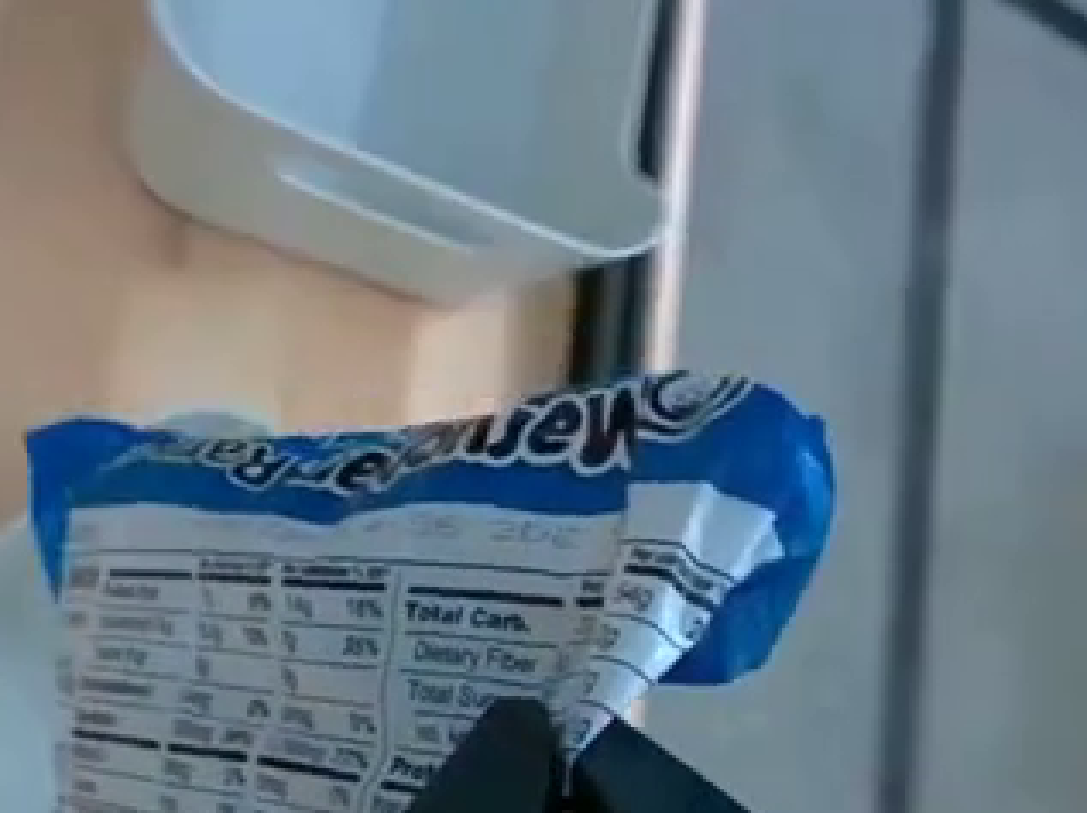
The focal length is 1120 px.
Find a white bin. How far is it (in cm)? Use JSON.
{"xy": [385, 111], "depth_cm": 34.2}
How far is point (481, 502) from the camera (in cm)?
12.1
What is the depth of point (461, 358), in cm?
35.2
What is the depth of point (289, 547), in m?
0.134
